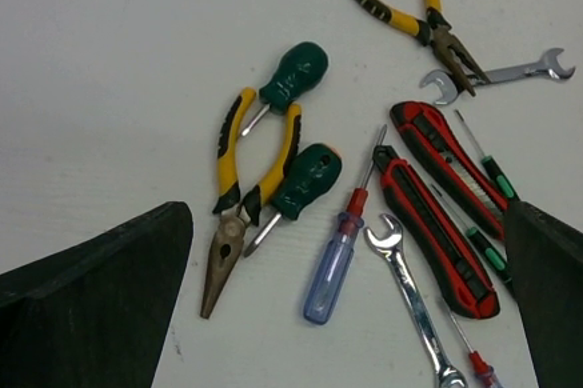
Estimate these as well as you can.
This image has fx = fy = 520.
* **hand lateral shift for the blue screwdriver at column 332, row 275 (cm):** left: 1.7
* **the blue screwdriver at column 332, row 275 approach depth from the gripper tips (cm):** 8.5
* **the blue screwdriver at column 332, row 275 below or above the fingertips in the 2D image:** below
